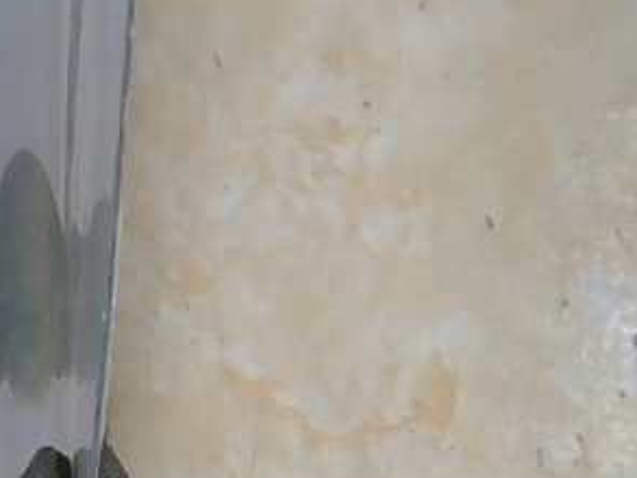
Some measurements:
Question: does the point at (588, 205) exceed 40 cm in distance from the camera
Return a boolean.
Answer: false

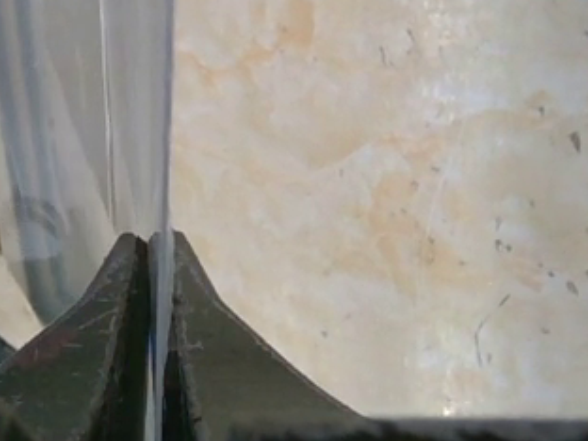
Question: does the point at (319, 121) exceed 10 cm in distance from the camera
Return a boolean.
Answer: true

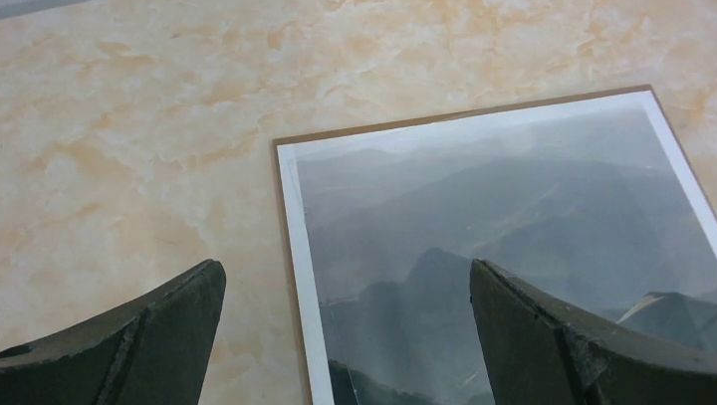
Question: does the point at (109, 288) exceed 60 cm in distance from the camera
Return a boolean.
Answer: false

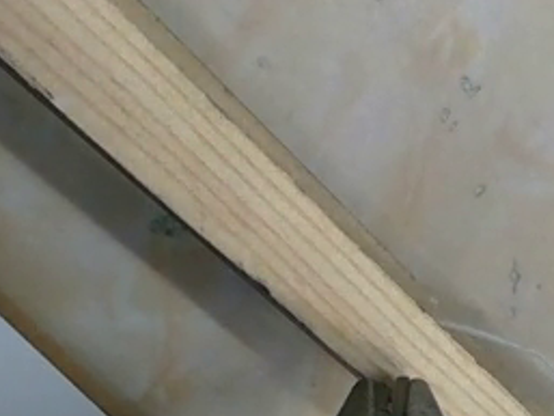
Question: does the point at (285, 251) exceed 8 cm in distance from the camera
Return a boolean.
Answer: true

